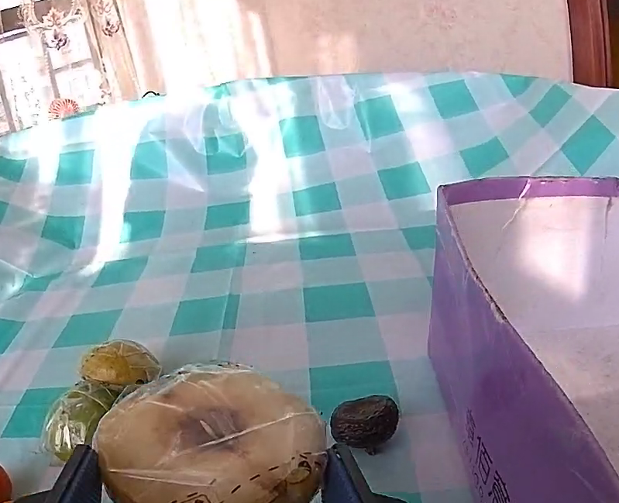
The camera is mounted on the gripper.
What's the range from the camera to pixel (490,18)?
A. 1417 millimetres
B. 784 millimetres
B.

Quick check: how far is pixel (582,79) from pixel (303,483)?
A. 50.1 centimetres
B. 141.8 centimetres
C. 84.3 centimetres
C.

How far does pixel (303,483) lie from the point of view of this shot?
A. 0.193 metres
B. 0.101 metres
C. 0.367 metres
B.

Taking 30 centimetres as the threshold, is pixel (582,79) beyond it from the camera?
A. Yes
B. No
A.

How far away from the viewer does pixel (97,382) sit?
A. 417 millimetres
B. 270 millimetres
B.

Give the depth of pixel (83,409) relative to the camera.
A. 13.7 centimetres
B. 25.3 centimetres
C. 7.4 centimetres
B.

